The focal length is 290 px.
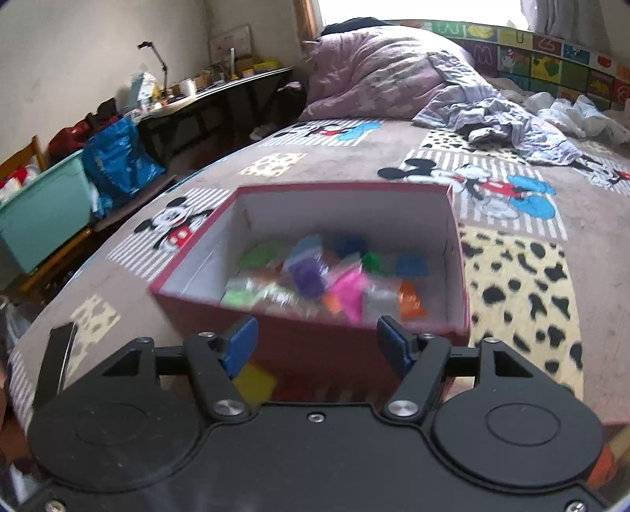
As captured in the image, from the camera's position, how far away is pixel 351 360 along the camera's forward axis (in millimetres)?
199

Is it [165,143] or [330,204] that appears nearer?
[330,204]

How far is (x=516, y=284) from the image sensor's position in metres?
0.299

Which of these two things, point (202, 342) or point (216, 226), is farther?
point (216, 226)

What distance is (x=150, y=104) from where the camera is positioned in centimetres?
120.9

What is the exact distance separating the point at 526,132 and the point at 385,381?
834 millimetres

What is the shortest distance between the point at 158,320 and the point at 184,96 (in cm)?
123.8

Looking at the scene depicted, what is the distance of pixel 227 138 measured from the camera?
194.3cm

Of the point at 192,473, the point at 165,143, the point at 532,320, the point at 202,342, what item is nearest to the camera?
the point at 192,473

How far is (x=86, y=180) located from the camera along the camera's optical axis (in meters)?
0.880

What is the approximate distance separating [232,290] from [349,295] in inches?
5.61

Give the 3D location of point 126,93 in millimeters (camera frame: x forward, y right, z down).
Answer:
(1223, -1085, -918)

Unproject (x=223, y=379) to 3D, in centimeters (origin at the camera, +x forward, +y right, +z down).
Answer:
(6.7, -2.3, 3.1)

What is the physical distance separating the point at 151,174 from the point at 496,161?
130.1 centimetres

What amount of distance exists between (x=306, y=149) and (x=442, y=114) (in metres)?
0.461

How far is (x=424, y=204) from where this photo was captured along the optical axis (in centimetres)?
31.9

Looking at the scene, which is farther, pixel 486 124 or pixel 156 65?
pixel 156 65

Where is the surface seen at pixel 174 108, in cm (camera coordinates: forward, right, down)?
(95.8, -56.1, -57.4)

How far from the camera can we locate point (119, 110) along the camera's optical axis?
1.141 meters

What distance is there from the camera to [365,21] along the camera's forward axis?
3.221 ft

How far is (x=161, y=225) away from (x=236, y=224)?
289mm

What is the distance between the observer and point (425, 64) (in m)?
0.850

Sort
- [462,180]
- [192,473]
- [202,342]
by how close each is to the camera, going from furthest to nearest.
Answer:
[462,180]
[202,342]
[192,473]
